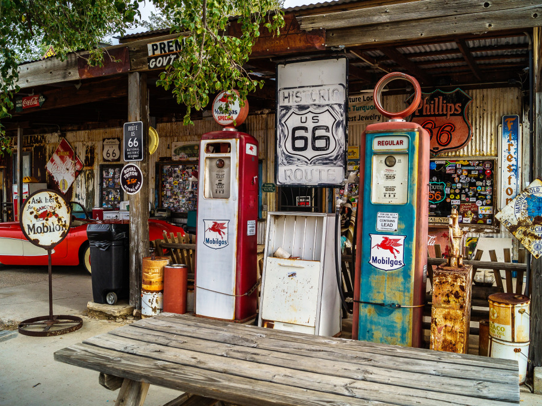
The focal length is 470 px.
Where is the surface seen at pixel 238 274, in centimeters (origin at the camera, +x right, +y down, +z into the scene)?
(-38, 84, 550)

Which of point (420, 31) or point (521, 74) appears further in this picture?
point (521, 74)

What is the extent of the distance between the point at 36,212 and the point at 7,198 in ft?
35.1

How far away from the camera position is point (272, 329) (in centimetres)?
320

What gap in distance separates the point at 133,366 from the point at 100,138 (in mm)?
11191

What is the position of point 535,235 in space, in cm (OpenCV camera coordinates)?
(235, 29, 409)

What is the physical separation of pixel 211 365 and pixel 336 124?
11.4 feet

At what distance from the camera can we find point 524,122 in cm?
782

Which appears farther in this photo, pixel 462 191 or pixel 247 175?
pixel 462 191

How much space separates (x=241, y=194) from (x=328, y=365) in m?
3.23

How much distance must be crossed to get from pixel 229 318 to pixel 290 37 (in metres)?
3.27

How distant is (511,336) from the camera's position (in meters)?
3.98

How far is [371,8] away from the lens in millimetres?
4618

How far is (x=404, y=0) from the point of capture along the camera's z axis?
18.4 ft

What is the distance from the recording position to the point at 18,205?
44.1 feet

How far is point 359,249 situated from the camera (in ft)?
14.5

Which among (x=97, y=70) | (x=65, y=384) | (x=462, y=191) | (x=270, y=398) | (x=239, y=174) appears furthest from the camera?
(x=462, y=191)

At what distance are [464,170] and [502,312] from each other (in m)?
4.64

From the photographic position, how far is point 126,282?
6608 millimetres

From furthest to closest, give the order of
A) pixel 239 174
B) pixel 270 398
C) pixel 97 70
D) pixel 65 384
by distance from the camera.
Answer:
pixel 97 70 → pixel 239 174 → pixel 65 384 → pixel 270 398

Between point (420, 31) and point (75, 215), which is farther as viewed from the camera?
point (75, 215)

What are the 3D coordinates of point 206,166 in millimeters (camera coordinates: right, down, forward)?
(-786, -448, 5744)

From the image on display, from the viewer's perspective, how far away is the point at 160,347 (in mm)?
2815
